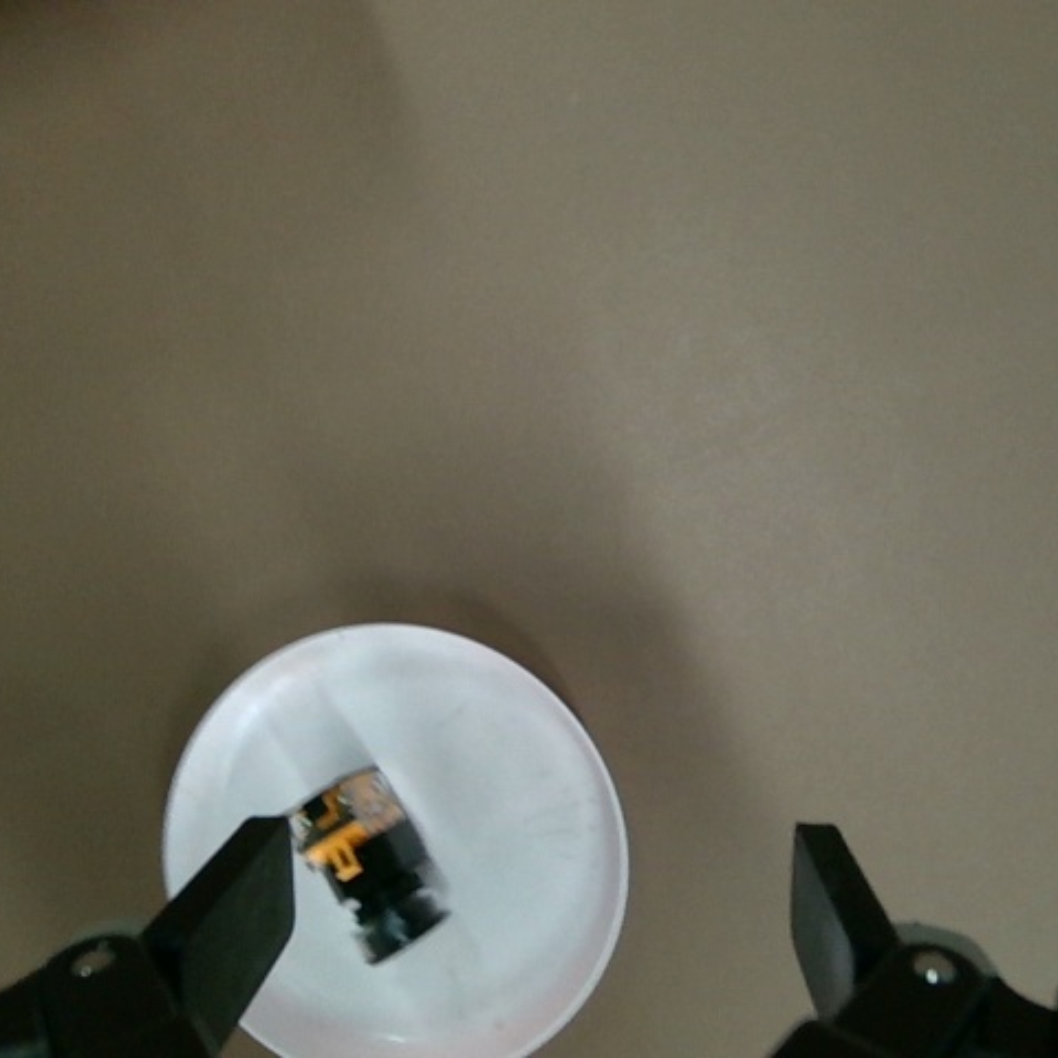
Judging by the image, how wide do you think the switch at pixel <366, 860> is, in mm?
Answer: 38 mm.
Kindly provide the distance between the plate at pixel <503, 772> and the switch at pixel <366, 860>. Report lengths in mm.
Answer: 62 mm.
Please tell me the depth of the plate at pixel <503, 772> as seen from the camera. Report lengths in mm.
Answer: 347 mm.
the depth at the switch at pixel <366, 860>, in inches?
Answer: 12.4 in.
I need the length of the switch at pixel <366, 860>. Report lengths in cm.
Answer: 6.5 cm.
